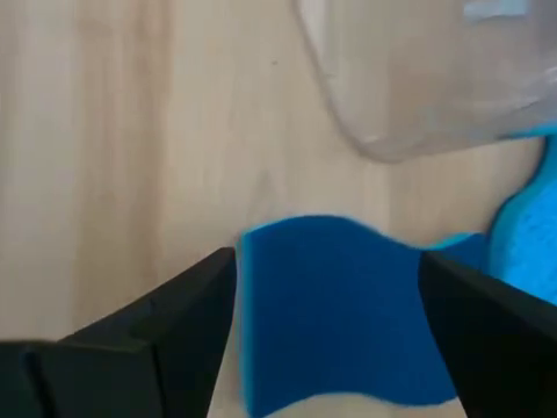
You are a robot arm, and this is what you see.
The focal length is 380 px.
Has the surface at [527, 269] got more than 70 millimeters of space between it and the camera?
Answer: Yes.
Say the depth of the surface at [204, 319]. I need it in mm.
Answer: 77
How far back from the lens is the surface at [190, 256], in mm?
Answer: 141
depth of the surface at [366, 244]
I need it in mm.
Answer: 156
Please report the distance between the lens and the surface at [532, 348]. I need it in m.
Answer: 0.062
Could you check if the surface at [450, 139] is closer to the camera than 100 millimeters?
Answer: No.
